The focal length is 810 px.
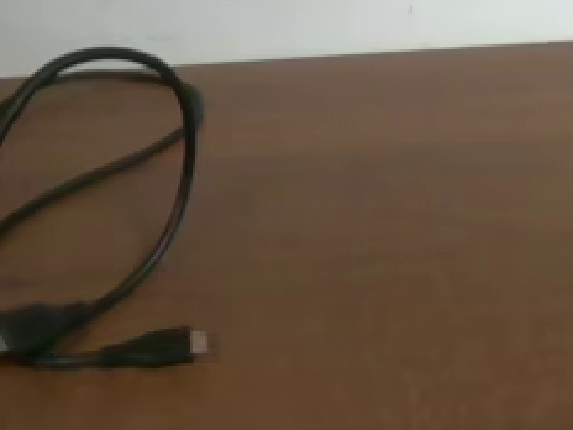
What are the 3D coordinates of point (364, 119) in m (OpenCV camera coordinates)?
(0.052, -0.064, 0.530)

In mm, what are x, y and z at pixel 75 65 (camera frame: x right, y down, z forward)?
(-160, -114, 608)

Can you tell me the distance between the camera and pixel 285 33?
1.997 ft

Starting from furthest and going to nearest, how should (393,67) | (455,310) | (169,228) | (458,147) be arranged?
(393,67), (458,147), (169,228), (455,310)

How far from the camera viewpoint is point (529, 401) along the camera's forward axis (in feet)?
1.063

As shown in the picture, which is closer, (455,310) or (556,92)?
(455,310)

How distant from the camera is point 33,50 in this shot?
0.606 metres

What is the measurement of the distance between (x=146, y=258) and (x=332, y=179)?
12.1 centimetres

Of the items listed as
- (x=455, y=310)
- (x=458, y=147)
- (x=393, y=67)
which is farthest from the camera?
(x=393, y=67)

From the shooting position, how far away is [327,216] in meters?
0.441

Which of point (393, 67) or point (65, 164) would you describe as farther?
point (393, 67)

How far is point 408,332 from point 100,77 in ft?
1.149

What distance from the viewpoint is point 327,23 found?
1.986 feet

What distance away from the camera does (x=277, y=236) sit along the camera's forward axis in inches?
16.84

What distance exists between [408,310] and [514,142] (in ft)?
0.570

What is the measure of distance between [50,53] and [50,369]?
32.5 centimetres

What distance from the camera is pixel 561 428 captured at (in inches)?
12.26

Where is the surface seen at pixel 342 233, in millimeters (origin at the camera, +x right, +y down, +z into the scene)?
(30, 9, 427)

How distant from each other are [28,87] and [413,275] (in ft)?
1.063

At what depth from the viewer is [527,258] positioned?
400 millimetres

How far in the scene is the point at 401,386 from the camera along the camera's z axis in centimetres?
33.4

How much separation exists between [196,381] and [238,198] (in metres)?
0.141

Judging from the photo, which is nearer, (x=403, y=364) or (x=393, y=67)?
(x=403, y=364)
